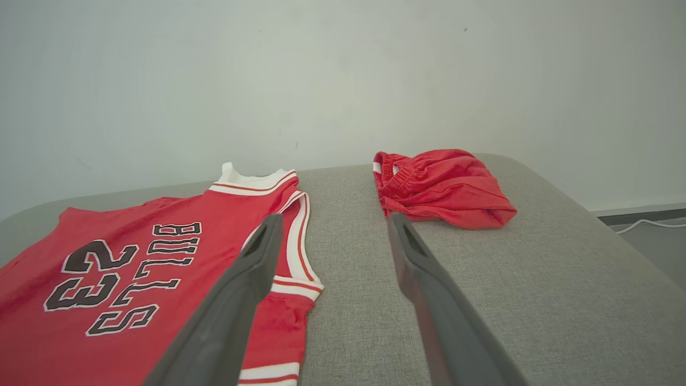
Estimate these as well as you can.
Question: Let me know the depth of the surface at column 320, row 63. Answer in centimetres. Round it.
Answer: Approximately 54 centimetres.

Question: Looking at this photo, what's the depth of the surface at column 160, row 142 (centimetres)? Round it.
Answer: The depth is 63 centimetres.

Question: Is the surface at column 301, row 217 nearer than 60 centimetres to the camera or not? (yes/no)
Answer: yes

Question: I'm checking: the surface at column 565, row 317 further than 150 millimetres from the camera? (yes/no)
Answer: yes

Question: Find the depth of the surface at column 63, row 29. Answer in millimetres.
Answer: About 498 millimetres.

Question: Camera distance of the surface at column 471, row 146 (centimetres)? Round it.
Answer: I'd estimate 64 centimetres.

